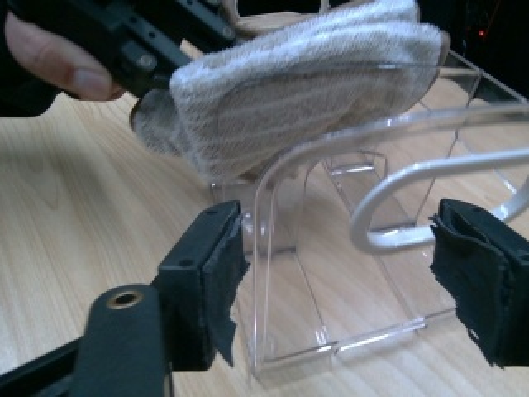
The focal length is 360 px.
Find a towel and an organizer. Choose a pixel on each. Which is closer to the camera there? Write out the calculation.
Towel: at (333, 73), depth ~ 16.5 cm
Organizer: at (341, 291), depth ~ 22.9 cm
Comparison: 16.5 < 22.9
Answer: towel
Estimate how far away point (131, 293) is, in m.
0.065
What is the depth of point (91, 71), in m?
0.172
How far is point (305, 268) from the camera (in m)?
0.239
